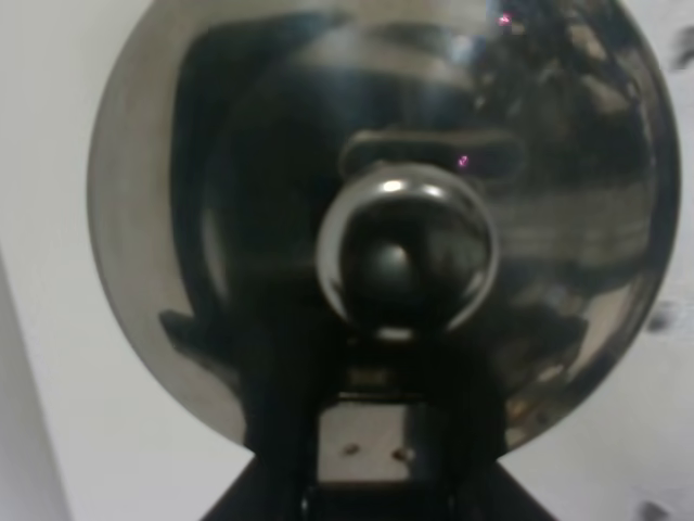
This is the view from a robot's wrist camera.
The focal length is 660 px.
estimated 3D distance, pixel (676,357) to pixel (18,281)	34.3cm.
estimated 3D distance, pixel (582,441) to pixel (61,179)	27.3cm.
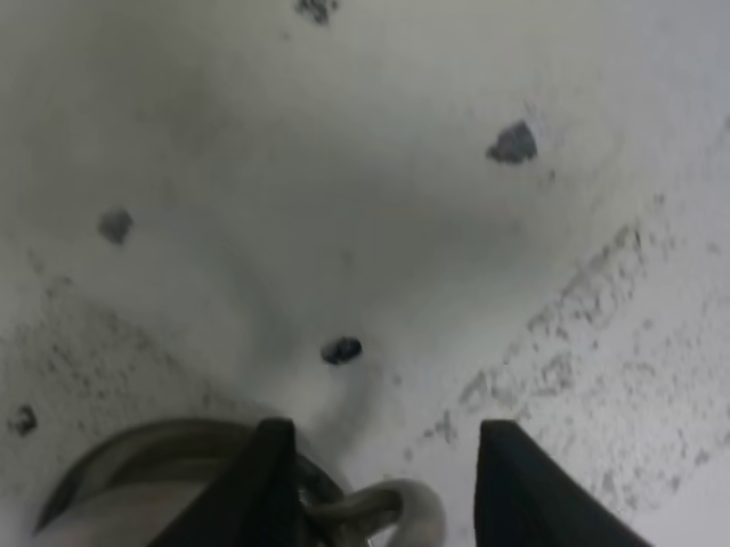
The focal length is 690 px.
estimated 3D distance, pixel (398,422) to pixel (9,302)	11.0cm.
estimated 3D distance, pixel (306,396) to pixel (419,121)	7.8cm.
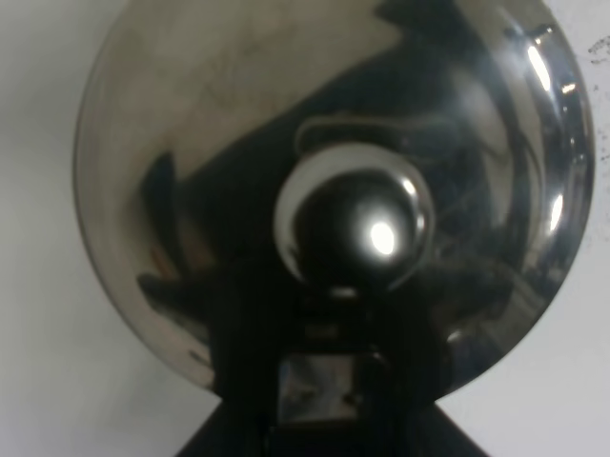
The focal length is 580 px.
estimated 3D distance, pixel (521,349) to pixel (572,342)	1.6cm.
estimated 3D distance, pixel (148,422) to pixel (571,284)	14.2cm.
